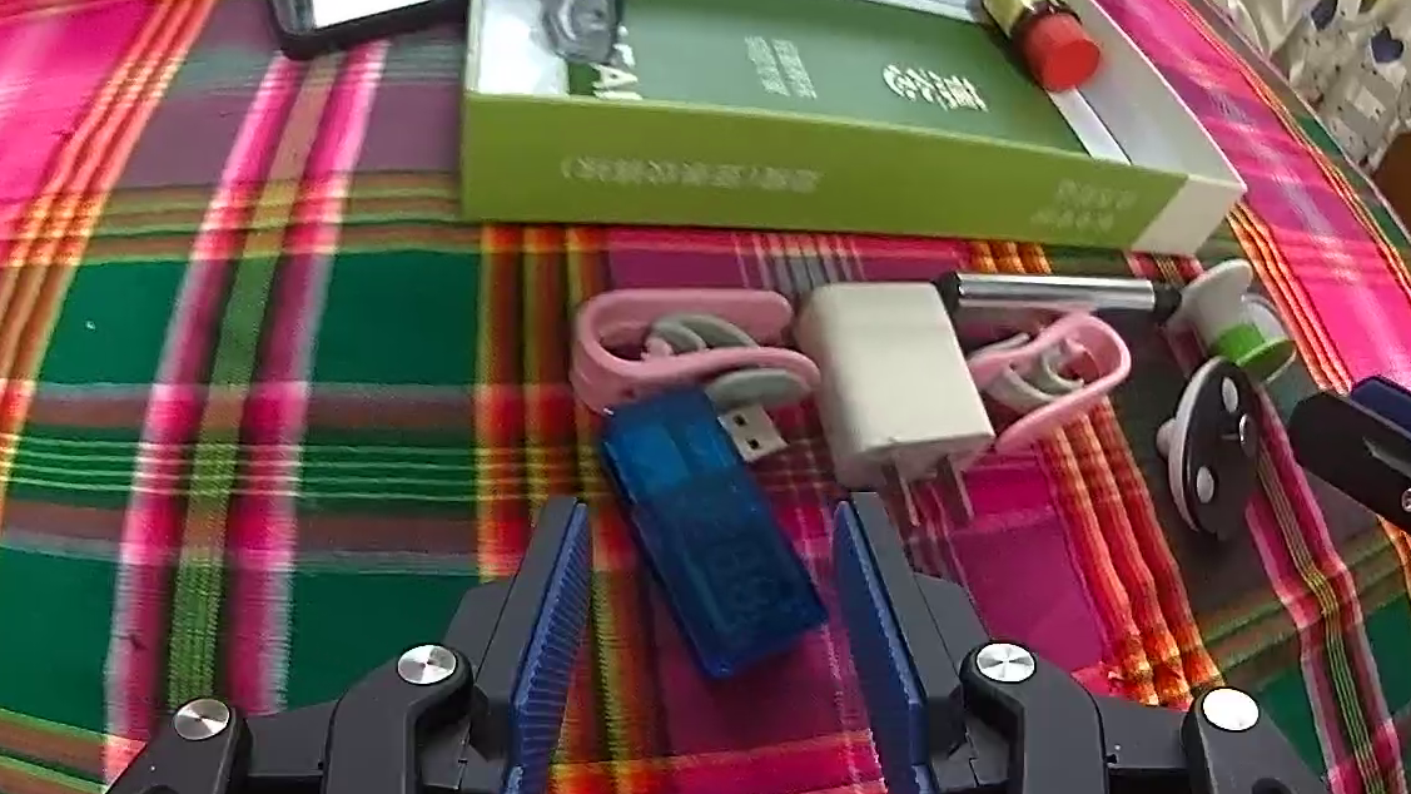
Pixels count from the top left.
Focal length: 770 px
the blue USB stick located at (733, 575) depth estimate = 12.6 cm.
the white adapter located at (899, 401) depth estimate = 15.1 cm.
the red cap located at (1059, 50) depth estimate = 26.1 cm.
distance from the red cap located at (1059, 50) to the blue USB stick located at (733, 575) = 23.8 cm.
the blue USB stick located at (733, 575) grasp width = 2.3 cm.
